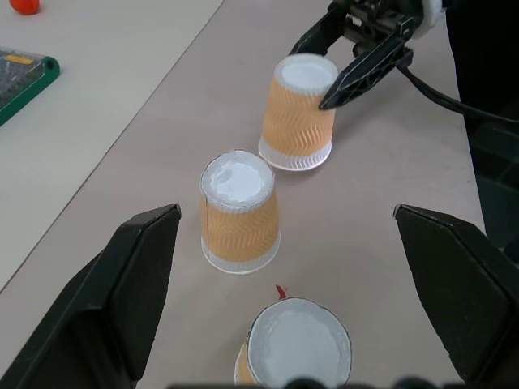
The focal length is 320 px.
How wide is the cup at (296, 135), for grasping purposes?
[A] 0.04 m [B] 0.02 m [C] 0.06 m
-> C
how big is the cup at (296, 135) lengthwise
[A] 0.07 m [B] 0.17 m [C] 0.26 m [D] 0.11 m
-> D
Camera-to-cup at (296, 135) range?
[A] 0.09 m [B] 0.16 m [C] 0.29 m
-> C
